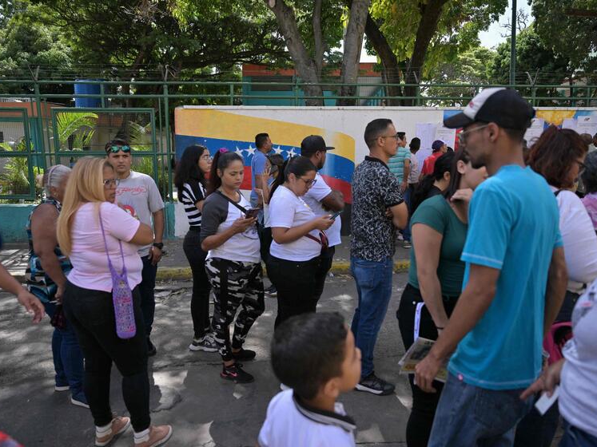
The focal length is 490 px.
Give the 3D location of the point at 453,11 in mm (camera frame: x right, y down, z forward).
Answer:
(4453, -6092, 13919)

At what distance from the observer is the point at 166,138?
819 centimetres

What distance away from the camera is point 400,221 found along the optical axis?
3.42m

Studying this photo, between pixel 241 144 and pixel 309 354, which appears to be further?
pixel 241 144

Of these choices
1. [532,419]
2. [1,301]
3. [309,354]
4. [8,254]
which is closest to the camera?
[309,354]

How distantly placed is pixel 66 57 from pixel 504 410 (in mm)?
29125

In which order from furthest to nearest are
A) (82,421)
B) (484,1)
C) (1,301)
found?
(484,1) → (1,301) → (82,421)

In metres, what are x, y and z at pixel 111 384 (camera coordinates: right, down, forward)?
(-1.47, 1.27, 3.81)

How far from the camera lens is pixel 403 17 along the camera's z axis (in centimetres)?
1298

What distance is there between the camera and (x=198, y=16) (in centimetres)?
1701

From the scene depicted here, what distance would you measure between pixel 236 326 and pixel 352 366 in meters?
2.56

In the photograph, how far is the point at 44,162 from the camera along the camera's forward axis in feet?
26.8

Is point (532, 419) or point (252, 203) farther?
point (252, 203)

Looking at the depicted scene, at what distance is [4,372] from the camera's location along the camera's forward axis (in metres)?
4.06

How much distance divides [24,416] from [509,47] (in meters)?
26.6

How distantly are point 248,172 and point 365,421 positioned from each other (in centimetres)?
561

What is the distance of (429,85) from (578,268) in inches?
283

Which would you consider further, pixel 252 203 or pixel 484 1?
pixel 484 1

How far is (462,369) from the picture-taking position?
1.82m

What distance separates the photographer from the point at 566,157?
2.49 metres

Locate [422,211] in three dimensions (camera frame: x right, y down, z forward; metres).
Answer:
(0.62, -0.06, 2.43)

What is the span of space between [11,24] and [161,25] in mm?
10239

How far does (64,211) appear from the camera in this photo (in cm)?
273
